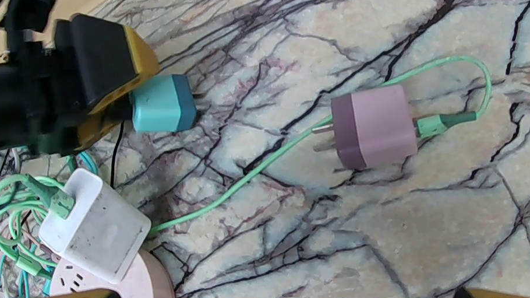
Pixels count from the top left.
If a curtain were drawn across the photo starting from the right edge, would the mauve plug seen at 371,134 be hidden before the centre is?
Yes
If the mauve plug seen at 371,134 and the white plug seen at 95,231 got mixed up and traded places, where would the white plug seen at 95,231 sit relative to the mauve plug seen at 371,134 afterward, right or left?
Right
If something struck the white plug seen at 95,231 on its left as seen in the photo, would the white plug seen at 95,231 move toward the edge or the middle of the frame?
The middle
